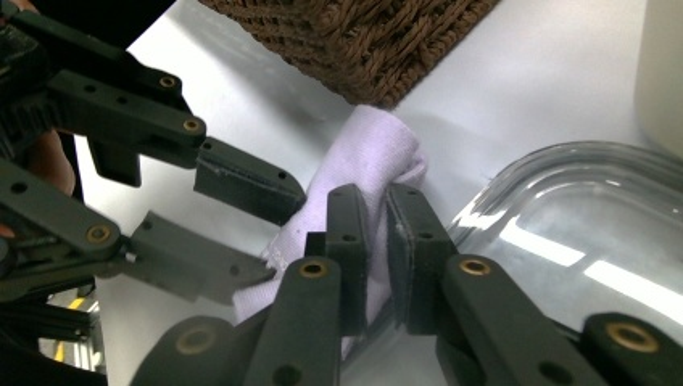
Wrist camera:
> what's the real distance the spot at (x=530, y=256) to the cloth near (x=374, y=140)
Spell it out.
six centimetres
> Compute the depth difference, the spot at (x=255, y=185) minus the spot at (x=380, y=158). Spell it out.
two centimetres
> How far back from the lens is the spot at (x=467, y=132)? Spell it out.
thirteen centimetres
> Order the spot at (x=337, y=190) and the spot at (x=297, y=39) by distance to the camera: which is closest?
the spot at (x=337, y=190)
